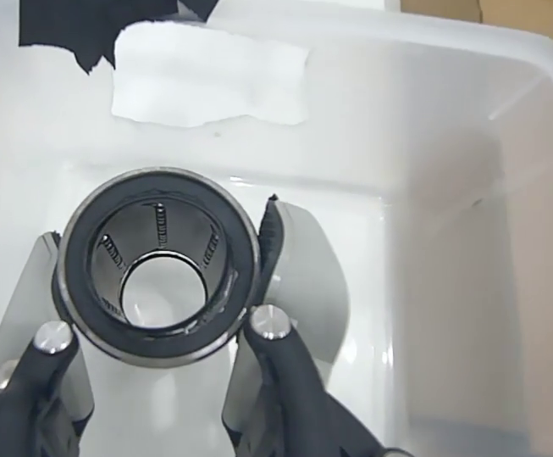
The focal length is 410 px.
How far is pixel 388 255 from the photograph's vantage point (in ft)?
0.709

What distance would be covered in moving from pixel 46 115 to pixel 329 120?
124 mm

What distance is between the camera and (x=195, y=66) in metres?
0.141

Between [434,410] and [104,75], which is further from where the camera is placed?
[434,410]

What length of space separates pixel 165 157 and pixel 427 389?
155 millimetres

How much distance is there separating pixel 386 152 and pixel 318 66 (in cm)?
6.5

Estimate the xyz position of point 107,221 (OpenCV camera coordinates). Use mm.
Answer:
(-46, -2, 103)

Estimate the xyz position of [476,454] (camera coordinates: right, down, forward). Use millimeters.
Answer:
(66, 75, 147)

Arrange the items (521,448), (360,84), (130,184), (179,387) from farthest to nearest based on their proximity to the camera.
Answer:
(179,387) → (360,84) → (521,448) → (130,184)

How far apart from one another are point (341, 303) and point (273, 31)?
0.278ft

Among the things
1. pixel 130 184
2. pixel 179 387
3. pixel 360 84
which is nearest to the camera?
pixel 130 184

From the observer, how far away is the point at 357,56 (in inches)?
5.54

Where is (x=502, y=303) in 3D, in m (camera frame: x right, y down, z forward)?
(0.072, 0.025, 0.149)

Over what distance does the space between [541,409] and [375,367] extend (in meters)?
0.078

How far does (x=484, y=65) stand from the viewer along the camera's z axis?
0.144 meters

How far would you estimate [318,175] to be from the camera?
214 millimetres

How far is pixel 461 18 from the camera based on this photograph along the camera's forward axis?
0.202m

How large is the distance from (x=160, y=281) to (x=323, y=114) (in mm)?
103

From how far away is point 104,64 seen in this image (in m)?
0.137

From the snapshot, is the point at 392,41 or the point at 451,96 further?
the point at 451,96

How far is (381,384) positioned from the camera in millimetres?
197

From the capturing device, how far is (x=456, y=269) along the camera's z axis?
174 mm
